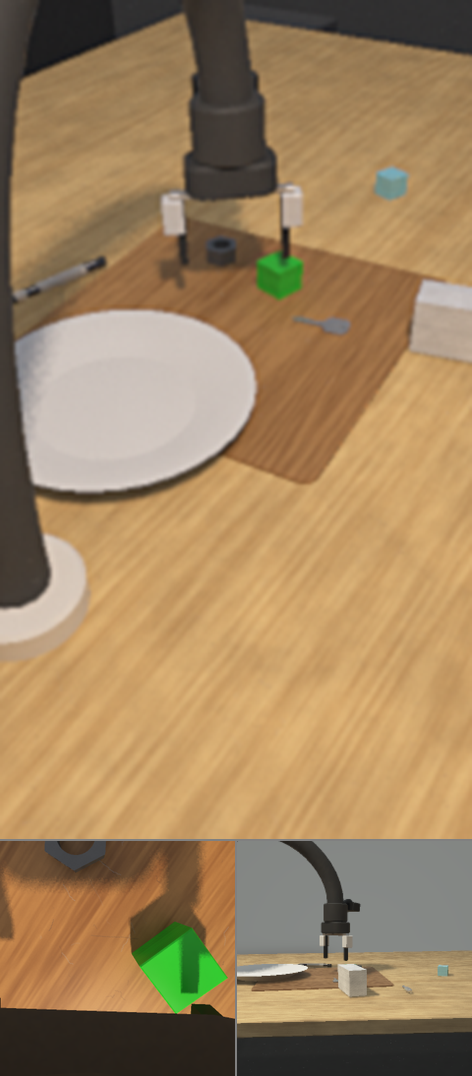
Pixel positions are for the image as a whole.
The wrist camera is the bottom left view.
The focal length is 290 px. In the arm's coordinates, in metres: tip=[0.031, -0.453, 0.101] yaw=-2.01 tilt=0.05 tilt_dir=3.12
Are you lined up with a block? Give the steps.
Block: pixel (179, 965)
Going straight down, the gripper lands at: (94, 980)
Error right in the picture ≈ 0.043 m
Error up in the picture ≈ 0.019 m
Picture right, in the arm's axes = (cos(yaw), sin(yaw)) = (cos(-2.01), sin(-2.01)) = (-0.425, -0.905)
Picture up, in the arm's axes = (-sin(yaw), cos(yaw)) = (0.905, -0.425)
Move = error right · picture right + error up · picture up = 0.043 · (-0.425, -0.905) + 0.019 · (0.905, -0.425) = (-0.001, -0.047) m
Goal = tip + move = (0.031, -0.453) + (-0.001, -0.047) = (0.030, -0.500) m
Distance to move = √((-0.001)² + (-0.047)²) = 0.047 m
Lined up (within 0.02 m)? 0.047 ≥ 0.02, so no
